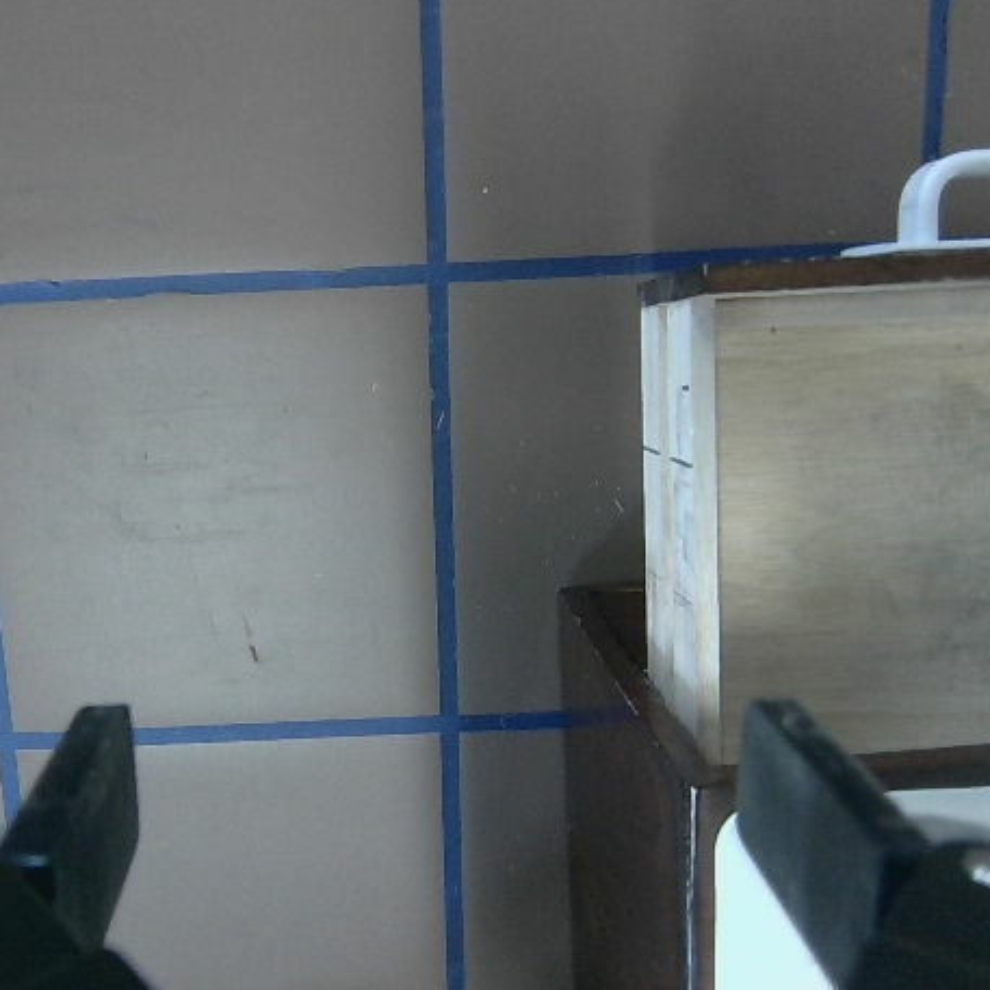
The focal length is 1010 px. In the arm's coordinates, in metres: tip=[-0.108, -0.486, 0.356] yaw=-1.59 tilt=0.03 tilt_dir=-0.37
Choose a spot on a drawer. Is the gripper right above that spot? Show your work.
Drawer: at (867, 514)
Going straight down, the gripper lands at: (395, 423)
Offset right in the image ≈ 0.178 m
Offset up in the image ≈ -0.023 m
Image right, in the arm's axes = (cos(yaw), sin(yaw)) = (cos(-1.59), sin(-1.59)) = (-0.019, -1.000)
Image up, in the arm's axes = (-sin(yaw), cos(yaw)) = (1.000, -0.019)
Move = offset right × image right + offset up × image up = 0.178 × (-0.019, -1.000) + (-0.023) × (1.000, -0.019) = (-0.026, -0.178) m
Target = tip + move = (-0.108, -0.486) + (-0.026, -0.178) = (-0.134, -0.664) m
Length of the move = √((-0.026)² + (-0.178)²) = 0.180 m
Lined up (within 0.02 m)? 0.180 ≥ 0.02, so no
